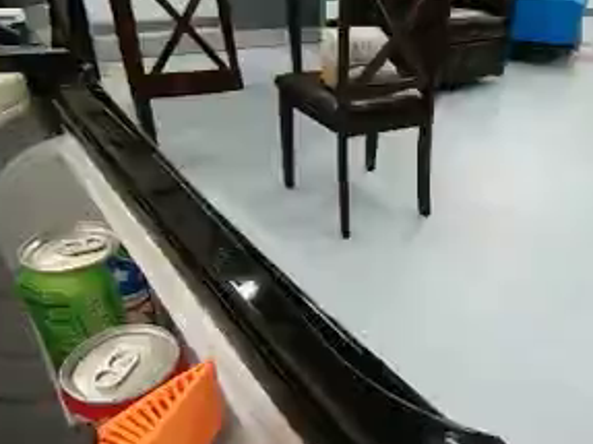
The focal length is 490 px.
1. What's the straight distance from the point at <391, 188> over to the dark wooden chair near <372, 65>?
0.65 m
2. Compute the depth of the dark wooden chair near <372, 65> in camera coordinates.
Somewhere near 1.53 m.
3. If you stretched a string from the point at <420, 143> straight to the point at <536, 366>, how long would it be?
Roughly 0.92 m in a straight line.
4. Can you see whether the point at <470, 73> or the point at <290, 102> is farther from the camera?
The point at <470, 73>, it's more distant.
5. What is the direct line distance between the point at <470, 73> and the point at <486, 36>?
I'd say 0.25 m.
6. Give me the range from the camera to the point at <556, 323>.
1.28 m, roughly.
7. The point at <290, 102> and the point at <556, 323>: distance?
Around 1.21 m.
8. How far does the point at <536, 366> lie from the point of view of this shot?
I'd estimate 1.15 m.
